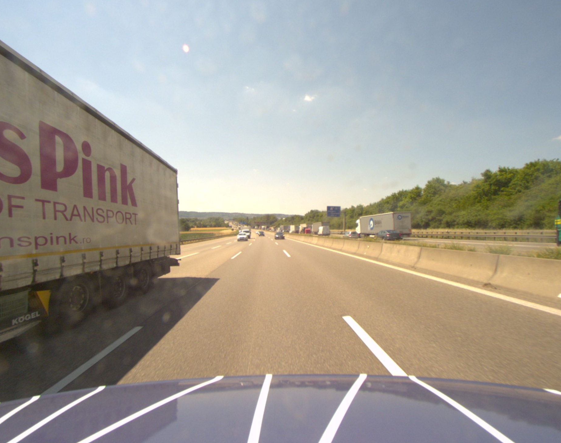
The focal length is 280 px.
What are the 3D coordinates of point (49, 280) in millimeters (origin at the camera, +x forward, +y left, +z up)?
(4010, 3489, -896)

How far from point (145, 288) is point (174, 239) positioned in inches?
96.8

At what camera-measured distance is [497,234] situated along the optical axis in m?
32.3

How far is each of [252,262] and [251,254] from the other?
512 cm

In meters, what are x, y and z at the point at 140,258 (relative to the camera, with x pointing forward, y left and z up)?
(6.99, 3.62, -0.97)

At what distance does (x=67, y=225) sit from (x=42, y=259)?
76 centimetres

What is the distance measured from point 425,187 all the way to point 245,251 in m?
66.7

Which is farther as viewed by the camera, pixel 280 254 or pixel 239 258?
pixel 280 254

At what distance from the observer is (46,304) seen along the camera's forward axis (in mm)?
4109

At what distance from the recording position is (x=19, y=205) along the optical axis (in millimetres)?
3578

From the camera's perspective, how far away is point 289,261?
15.1 meters

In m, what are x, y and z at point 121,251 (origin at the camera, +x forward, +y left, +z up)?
(6.12, 3.62, -0.68)

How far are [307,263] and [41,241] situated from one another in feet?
38.0

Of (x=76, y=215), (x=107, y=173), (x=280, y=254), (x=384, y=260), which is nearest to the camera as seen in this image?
(x=76, y=215)

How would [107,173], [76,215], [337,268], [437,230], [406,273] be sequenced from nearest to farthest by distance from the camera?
1. [76,215]
2. [107,173]
3. [406,273]
4. [337,268]
5. [437,230]

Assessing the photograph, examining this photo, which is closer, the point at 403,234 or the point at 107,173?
the point at 107,173

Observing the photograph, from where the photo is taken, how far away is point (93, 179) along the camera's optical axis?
208 inches

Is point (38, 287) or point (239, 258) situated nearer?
point (38, 287)

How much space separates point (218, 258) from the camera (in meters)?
18.7

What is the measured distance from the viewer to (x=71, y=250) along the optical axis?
14.8 feet

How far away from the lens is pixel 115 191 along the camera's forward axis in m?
6.00

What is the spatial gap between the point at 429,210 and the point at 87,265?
68720mm

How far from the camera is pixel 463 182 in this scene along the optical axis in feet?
272
